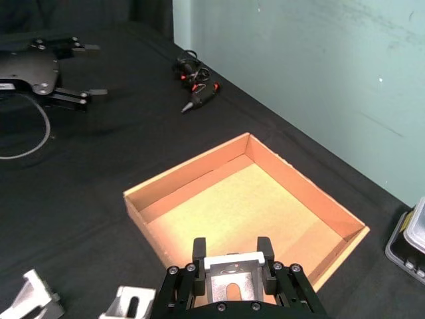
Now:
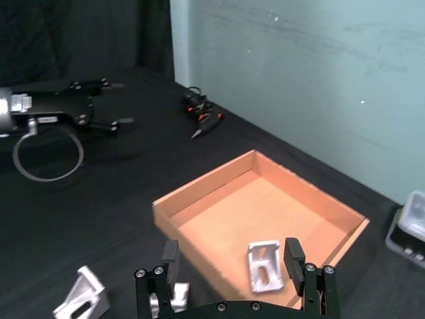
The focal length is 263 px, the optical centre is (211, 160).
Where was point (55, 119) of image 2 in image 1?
[11, 86]
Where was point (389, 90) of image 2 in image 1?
[414, 68]
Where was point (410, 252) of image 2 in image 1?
[411, 267]
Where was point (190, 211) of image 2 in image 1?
[169, 201]
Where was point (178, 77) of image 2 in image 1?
[177, 36]
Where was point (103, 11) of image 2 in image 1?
out of view
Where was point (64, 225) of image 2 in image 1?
[24, 210]
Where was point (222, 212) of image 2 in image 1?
[205, 205]
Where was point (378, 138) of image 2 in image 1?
[392, 122]
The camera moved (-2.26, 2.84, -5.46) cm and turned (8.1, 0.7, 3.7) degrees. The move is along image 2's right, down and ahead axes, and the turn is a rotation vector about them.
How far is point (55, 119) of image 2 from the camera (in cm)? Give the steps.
In image 1: (11, 86)
Lens distortion: small
With the camera's turn undone = (11, 86) rotated by (-8.1, -0.7, -3.7) degrees = (8, 137)
Parallax in x = 8 − 55 = -47 px
Pixels from centre = 8 − 211 = -203 px
Depth = (focal length × move right − pixels from centre × move ahead) / parallax = (263 × (-2.26) − (-203) × (-5.46)) / (-47) = (-594.38 − 1108.38) / (-47) = -1702.76 / (-47) = 36.2 cm
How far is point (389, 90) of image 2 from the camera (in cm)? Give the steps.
In image 1: (414, 68)
Lens distortion: small
With the camera's turn undone = (414, 68) rotated by (-8.1, -0.7, -3.7) degrees = (396, 97)
Parallax in x = 396 − 389 = 7 px, too small to triangulate
Estimated depth ≈ 60.8 cm
